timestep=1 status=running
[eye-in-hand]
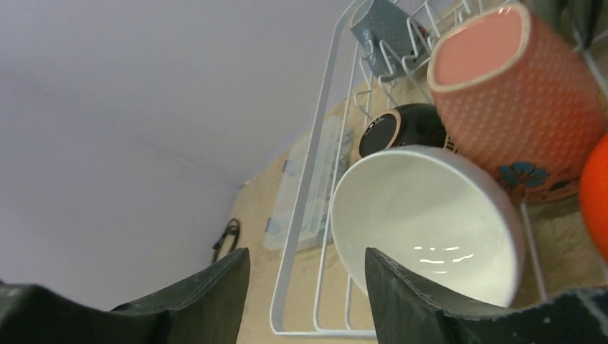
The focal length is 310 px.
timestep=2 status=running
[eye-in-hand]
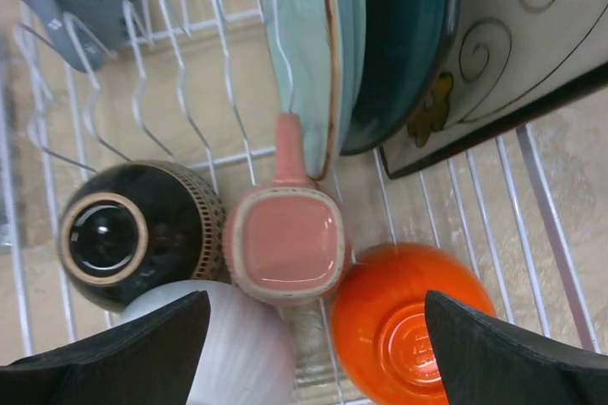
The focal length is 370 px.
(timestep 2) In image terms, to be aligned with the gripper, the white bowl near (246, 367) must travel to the right.
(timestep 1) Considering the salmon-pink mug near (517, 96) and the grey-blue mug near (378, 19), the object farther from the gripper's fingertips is the grey-blue mug.
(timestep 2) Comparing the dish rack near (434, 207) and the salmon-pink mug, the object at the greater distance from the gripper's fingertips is the dish rack.
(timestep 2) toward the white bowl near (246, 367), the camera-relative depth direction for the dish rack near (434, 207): closer
